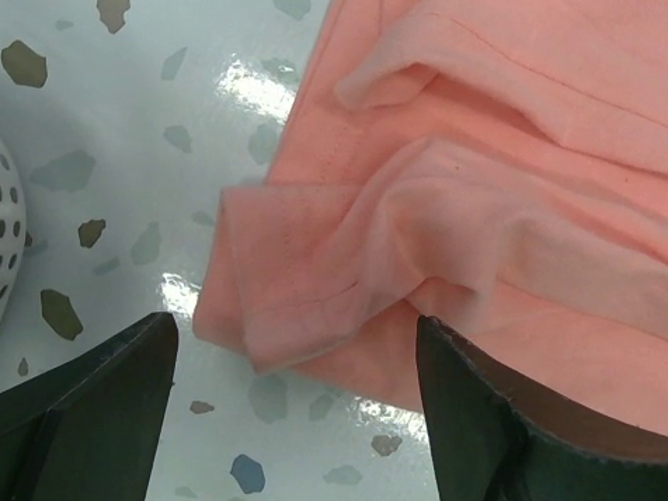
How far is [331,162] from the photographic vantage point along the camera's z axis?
193 mm

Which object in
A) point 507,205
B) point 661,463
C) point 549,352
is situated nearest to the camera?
point 661,463

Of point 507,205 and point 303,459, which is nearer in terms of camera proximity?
point 507,205

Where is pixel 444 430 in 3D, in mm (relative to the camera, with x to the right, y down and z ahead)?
(24, 38, 118)

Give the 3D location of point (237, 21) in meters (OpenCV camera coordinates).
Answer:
(-0.034, -0.081, 0.190)

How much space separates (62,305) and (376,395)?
121mm

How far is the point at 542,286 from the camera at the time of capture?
0.187 m

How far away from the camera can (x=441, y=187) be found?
0.177 m

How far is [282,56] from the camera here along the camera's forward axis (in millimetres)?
190

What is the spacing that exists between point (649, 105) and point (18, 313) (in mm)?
239

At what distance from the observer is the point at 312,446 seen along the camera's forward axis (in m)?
0.204

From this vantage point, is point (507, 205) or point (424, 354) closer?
point (424, 354)

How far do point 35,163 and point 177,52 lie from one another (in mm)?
66

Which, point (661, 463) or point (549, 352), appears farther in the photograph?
point (549, 352)

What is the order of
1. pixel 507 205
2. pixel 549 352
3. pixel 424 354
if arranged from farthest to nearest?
pixel 549 352 → pixel 507 205 → pixel 424 354

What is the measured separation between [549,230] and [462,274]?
31 mm

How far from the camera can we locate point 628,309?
18.6 centimetres

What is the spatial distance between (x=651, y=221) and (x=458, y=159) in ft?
0.239

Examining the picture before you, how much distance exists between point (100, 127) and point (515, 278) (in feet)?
0.512

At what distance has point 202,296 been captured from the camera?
0.199m

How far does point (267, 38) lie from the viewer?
19.0cm

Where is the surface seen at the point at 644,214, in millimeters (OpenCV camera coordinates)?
(109, -13, 192)

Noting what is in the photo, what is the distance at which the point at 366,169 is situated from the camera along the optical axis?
19.3 cm
